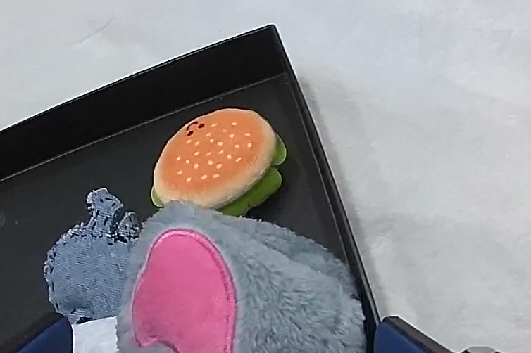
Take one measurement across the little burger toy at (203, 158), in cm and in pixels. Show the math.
Physical size ≈ 5.5 cm
Opposite edges: (161, 153), (279, 167)
Size in pixels = √((279 - 161)² + (167 - 153)²) = 119 px
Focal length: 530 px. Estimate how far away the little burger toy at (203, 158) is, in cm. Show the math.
Distance from the camera = focal length × physical size / size in pixels = 530 × 5.5 / 119 = 24.5 cm
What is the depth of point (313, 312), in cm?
13.9
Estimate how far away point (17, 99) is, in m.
0.39
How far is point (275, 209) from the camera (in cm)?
24.1
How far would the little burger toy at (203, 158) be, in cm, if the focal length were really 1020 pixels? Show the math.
Distance from the camera = focal length × physical size / size in pixels = 1020 × 5.5 / 119 = 47.1 cm
